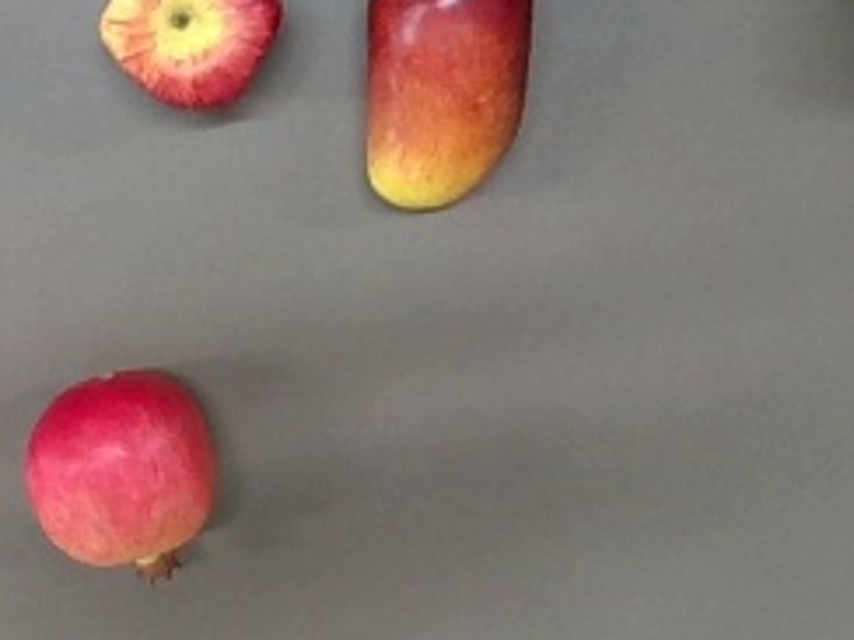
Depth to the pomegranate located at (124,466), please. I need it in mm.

530mm

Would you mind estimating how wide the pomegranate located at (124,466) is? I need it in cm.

7.9cm

